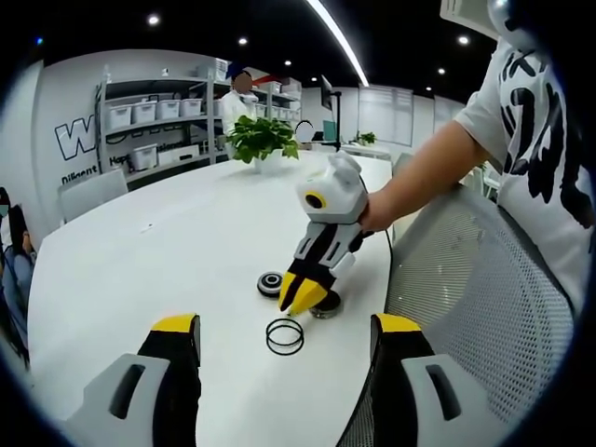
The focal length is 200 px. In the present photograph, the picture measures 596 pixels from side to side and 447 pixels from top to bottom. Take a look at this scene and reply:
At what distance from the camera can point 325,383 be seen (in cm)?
15.6

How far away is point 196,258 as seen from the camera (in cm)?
34.3

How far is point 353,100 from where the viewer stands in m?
4.64

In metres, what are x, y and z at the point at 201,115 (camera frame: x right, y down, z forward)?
(-1.239, -1.493, 2.125)

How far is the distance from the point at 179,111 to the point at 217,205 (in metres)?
2.12

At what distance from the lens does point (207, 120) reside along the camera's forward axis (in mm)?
2211

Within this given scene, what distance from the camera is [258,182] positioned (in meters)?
0.81

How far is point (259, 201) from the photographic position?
60.9 centimetres

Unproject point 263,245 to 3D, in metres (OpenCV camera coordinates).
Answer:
(-0.062, 0.037, 0.389)

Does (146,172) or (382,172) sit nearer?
(382,172)

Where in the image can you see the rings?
[286, 336]

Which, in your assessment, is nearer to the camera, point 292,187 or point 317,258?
point 317,258

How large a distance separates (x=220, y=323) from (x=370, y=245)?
31.8 cm

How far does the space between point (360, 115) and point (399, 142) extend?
133.8 cm

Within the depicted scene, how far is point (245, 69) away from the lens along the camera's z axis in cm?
295.7

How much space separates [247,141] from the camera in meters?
0.85

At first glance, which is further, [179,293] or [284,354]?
[179,293]

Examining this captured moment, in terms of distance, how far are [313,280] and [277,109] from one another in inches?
164.21
